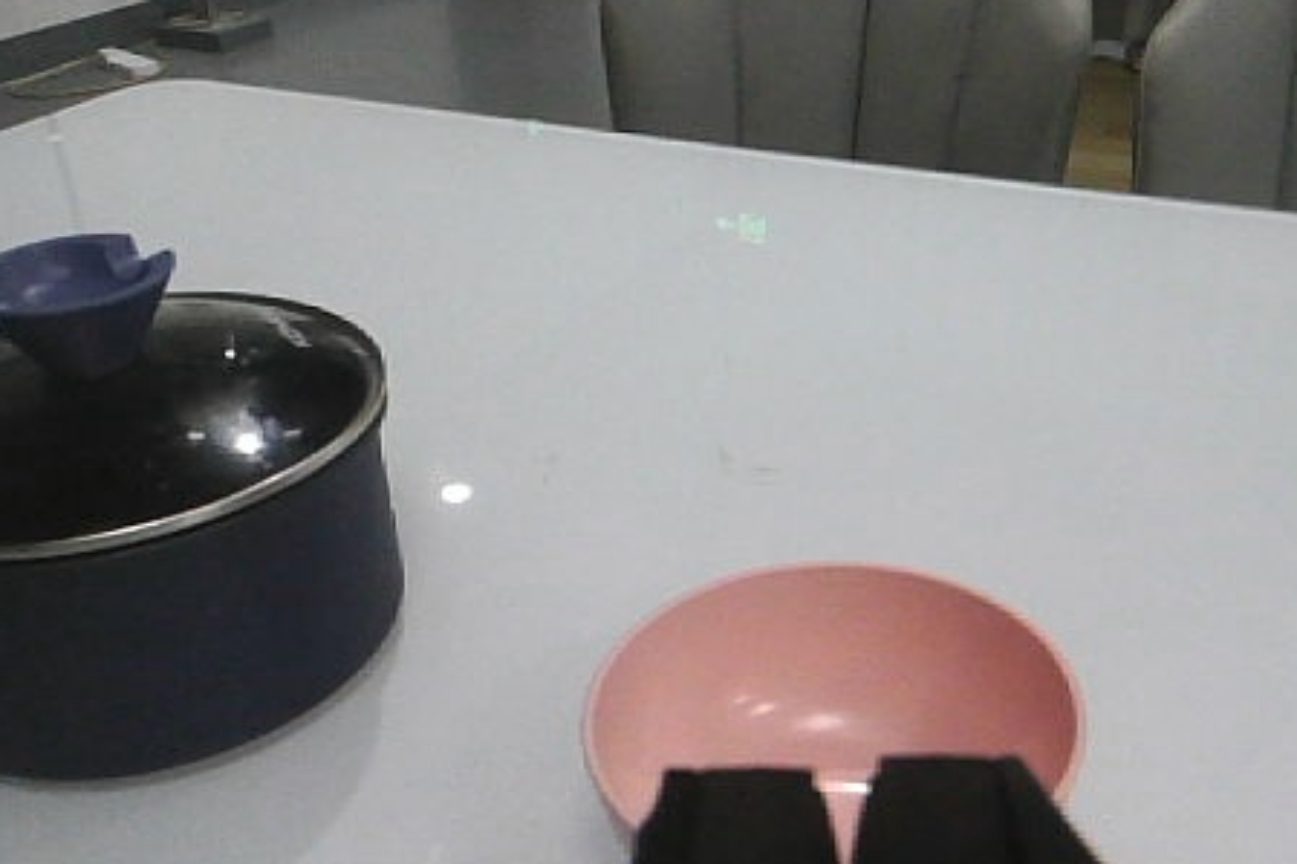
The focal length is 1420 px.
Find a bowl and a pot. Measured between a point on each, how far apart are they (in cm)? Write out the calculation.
Bowl: pixel (816, 666), depth ~ 43.9 cm
Pot: pixel (148, 564), depth ~ 39.8 cm
Difference across the image ~ 18.9 cm
Depth difference = 43.9 - 39.8 = 4.1 cm
Total distance = sqrt(difference across the image**2 + depth difference**2) = sqrt(18.9**2 + 4.1**2) = 19.3 cm
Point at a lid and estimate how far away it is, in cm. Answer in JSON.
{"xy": [246, 391], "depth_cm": 46.6}
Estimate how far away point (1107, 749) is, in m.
0.452
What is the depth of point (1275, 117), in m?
1.229
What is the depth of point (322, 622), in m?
0.452
